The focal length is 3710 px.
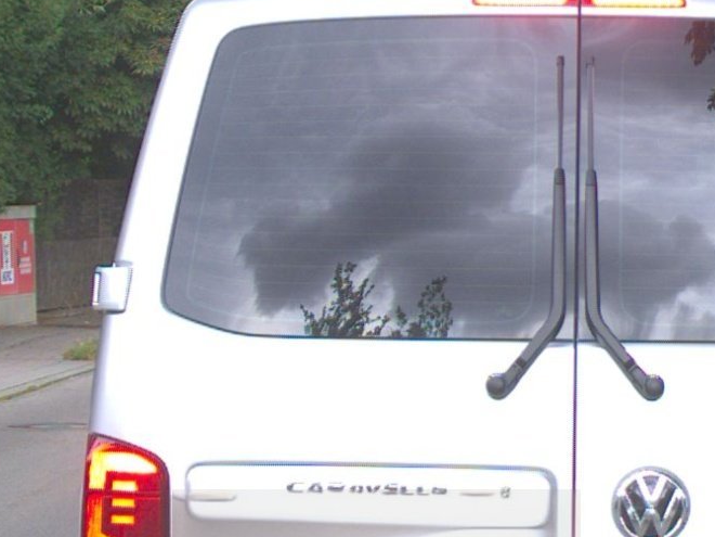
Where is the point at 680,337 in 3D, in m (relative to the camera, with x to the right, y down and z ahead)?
(0.56, 0.12, 6.36)

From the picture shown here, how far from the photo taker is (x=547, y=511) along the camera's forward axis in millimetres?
6378

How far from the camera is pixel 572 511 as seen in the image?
6.34m

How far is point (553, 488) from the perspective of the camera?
21.0ft

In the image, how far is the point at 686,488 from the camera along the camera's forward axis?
251 inches

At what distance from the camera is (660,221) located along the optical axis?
20.9ft

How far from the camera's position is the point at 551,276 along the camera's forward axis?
6410 millimetres

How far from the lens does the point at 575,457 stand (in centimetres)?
638

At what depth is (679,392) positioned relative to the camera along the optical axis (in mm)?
6328

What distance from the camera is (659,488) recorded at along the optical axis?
6.38 meters
